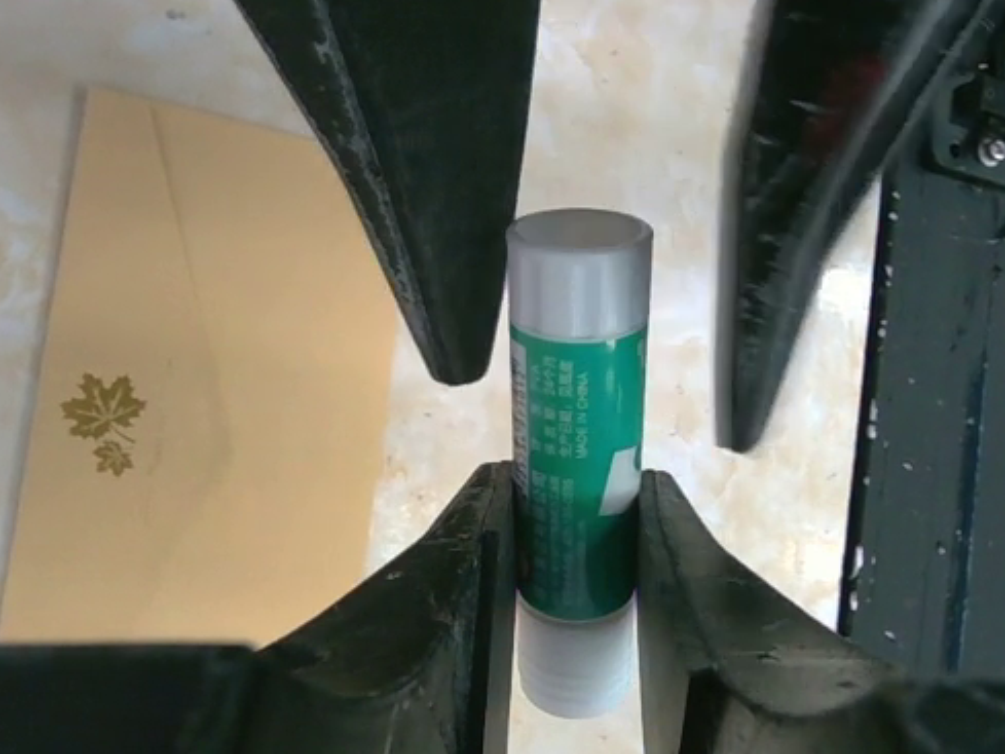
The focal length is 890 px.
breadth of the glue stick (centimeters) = 1.8
